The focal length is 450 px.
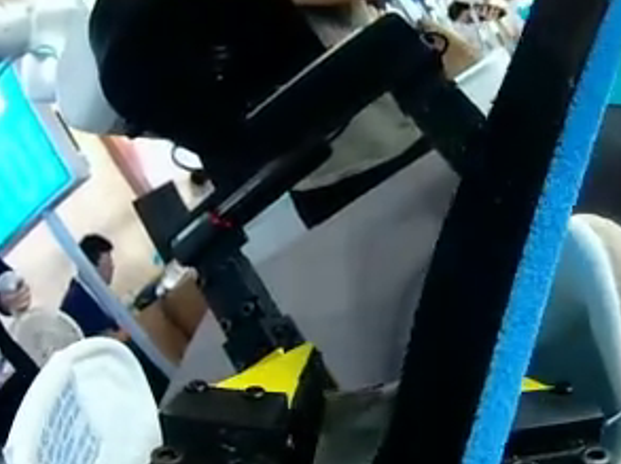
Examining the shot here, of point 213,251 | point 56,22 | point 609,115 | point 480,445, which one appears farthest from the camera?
point 56,22

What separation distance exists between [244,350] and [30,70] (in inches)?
23.14

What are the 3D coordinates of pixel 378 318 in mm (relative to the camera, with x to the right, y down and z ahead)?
(56, 74, 372)

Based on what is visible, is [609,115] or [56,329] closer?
[609,115]

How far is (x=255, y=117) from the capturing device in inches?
6.41

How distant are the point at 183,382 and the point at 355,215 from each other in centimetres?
36.5

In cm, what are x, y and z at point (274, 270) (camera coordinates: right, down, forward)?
(-6.0, 6.3, 73.7)

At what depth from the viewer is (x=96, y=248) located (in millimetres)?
2135

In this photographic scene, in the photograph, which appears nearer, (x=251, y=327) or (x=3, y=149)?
(x=251, y=327)

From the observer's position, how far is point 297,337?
162mm

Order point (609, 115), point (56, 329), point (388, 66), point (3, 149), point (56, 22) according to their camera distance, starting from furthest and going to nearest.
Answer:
1. point (56, 329)
2. point (3, 149)
3. point (56, 22)
4. point (609, 115)
5. point (388, 66)

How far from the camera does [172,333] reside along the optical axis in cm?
182.4

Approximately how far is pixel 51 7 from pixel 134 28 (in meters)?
0.521

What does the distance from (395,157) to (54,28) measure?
723mm

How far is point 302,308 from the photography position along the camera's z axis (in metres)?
0.512

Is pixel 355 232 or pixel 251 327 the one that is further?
pixel 355 232

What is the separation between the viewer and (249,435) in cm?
7.8

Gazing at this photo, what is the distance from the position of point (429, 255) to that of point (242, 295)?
282 mm

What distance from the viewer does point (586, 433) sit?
6.8 centimetres

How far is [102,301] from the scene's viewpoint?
4.648 ft

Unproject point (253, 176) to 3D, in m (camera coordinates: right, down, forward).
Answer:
(-0.023, -0.021, 0.176)

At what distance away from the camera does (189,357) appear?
0.604 meters
